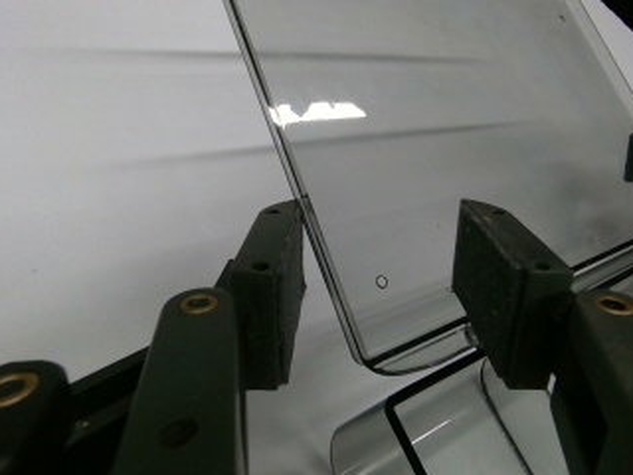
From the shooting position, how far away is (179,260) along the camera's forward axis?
5.34 inches

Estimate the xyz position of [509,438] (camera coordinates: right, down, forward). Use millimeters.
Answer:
(64, 66, 136)

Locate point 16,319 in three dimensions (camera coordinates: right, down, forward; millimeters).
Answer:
(-75, 21, 114)

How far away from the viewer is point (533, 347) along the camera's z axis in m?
0.071

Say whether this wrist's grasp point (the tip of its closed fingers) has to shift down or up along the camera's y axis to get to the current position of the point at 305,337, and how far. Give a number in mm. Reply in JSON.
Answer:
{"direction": "down", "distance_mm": 29}

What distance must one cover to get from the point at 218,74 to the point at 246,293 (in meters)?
0.140

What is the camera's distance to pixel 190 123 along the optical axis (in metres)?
0.166

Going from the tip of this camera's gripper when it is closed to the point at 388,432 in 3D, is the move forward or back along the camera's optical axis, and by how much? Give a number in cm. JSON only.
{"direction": "back", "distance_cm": 2.8}

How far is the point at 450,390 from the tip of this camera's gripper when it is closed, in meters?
0.061

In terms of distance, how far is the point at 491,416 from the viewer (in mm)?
138

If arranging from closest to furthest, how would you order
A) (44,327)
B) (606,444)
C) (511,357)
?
(606,444)
(511,357)
(44,327)

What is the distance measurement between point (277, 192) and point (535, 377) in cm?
11.1

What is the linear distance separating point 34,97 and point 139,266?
7.1cm

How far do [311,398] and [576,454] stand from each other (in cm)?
7.8

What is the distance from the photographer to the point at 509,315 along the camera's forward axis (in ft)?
0.236

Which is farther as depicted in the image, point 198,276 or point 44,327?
point 198,276

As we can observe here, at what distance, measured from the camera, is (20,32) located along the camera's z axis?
0.532ft

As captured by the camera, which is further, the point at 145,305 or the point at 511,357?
the point at 145,305

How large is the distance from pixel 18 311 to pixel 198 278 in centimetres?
4.5

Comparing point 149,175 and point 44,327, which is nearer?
point 44,327

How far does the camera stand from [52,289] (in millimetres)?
120

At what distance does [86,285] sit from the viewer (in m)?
0.123

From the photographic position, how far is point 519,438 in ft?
0.450

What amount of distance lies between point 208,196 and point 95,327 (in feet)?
0.178

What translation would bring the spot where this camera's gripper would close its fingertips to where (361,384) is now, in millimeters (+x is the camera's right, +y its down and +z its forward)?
(-5, 44, 22)

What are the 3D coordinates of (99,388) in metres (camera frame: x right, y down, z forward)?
(-0.031, 0.022, 0.064)

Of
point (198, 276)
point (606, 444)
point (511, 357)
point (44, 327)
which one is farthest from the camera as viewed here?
point (198, 276)
